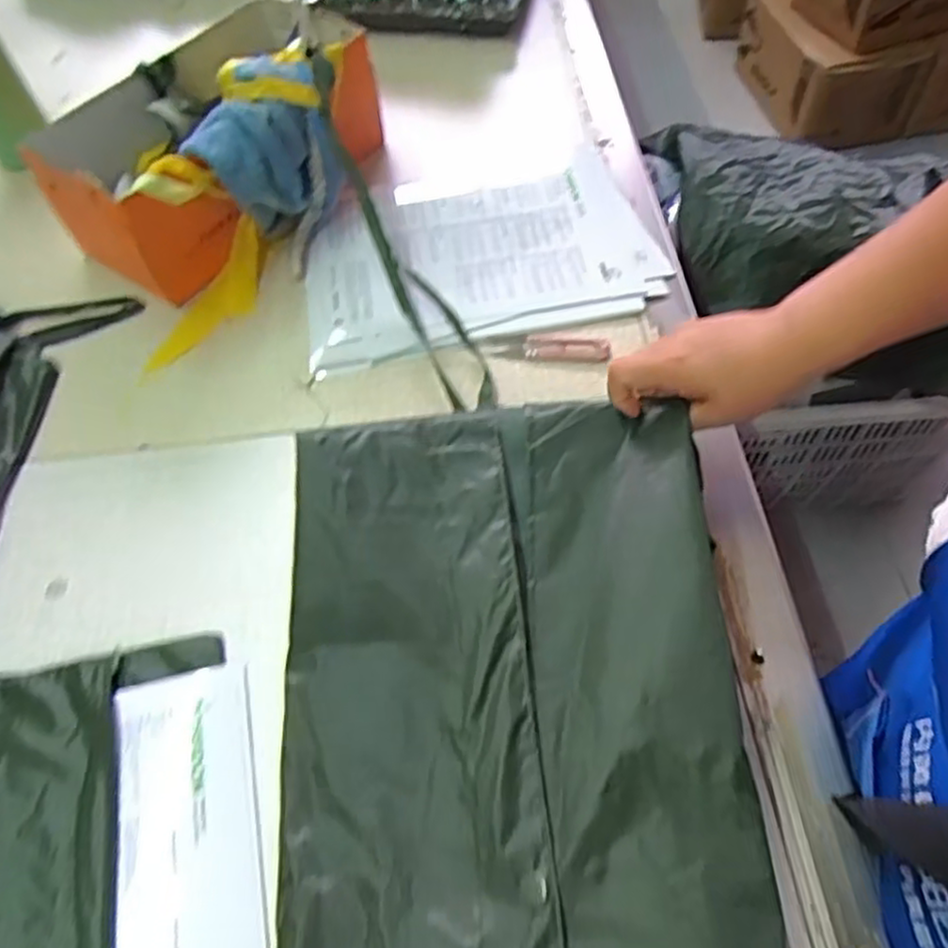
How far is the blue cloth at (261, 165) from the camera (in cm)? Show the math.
Endpoints: (233, 60), (301, 274)
True size ≈ 20.1 cm
Apparent size = sqrt((301 - 233)^2 + (274 - 60)^2) = 225 px
Focal length ≈ 730 px
Distance = focal length * true size / apparent size = 730 * 20.1 / 225 = 65.2 cm
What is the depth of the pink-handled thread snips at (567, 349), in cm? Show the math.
Endpoints: (522, 347), (611, 351)
True size ≈ 7.4 cm
Apparent size = sqrt((611 - 522)^2 + (351 - 347)^2) = 89 px
Distance = focal length * true size / apparent size = 730 * 7.4 / 89 = 60.7 cm
